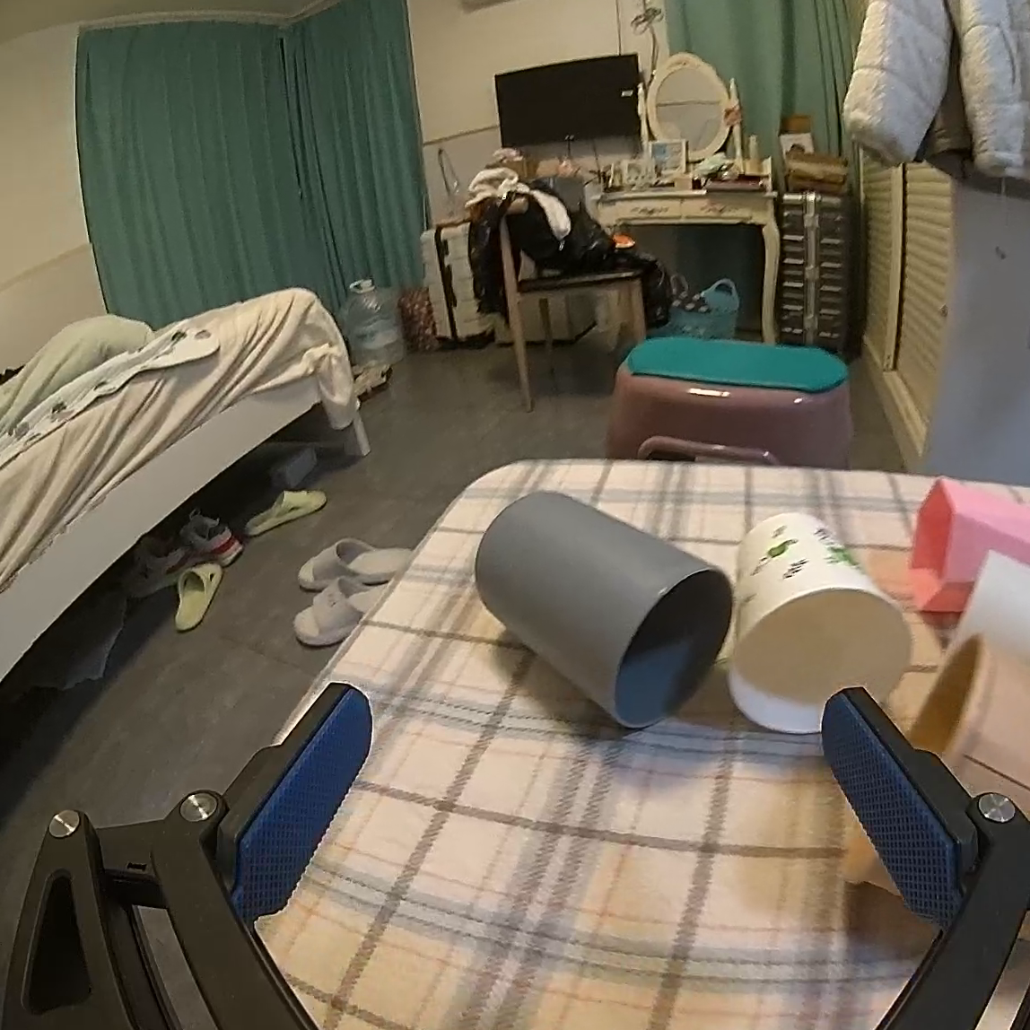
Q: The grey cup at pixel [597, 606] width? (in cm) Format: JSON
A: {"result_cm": 6.5}
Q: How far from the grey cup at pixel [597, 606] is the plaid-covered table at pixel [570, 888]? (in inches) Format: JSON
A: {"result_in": 4.1}
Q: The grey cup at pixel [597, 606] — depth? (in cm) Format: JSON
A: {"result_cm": 19.8}
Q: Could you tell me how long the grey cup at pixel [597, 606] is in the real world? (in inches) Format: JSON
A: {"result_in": 4.6}
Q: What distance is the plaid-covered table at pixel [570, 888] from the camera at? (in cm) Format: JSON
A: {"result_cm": 16.4}
